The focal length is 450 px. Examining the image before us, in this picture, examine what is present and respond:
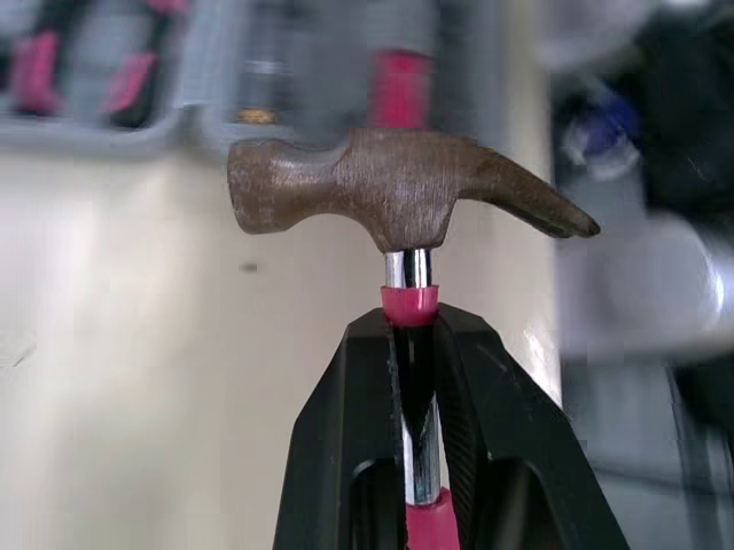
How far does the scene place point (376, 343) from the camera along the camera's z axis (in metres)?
0.08

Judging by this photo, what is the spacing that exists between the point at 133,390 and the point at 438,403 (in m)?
0.11

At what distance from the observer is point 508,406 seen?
6.5 cm

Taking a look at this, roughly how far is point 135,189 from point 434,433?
0.14 metres

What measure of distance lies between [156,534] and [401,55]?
0.629 ft

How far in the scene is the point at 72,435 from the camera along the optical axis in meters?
0.14

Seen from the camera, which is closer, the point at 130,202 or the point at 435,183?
the point at 435,183

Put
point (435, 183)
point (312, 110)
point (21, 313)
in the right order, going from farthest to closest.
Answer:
point (312, 110) → point (21, 313) → point (435, 183)

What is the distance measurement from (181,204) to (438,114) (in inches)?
4.21

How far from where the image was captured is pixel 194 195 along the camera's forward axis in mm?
169

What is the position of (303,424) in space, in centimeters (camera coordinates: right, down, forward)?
(-1.0, 2.2, 6.6)

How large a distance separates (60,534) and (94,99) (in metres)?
0.14

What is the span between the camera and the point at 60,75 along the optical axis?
0.515 ft

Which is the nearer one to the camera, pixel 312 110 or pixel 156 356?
pixel 156 356

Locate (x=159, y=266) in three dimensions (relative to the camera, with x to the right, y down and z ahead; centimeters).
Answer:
(-7.6, -0.3, 16.1)

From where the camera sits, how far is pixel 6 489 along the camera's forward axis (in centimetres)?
13.7

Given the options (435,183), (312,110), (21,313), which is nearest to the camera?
(435,183)

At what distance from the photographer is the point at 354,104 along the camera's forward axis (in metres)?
0.18

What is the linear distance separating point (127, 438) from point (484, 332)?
12.6 cm

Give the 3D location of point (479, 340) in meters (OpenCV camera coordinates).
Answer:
(0.019, 0.011, 0.078)

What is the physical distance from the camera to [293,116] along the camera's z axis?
17.7 cm

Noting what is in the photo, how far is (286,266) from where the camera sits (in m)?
0.17
